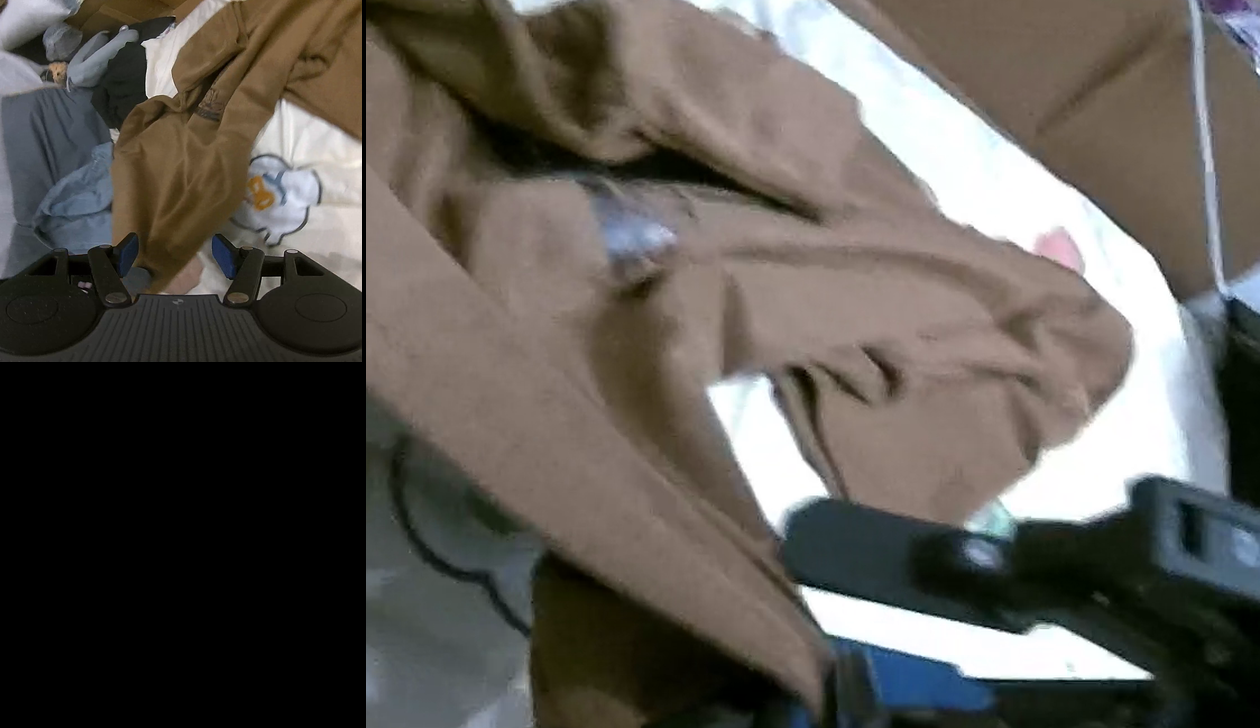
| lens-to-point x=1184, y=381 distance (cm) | 65 |
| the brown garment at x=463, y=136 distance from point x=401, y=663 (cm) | 19 |
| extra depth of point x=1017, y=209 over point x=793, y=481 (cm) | 30 |
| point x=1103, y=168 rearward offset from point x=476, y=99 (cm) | 41 |
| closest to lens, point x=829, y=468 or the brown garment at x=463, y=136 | brown garment at x=463, y=136 |
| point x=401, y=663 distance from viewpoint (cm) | 23 |
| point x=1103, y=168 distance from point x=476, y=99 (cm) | 56 |
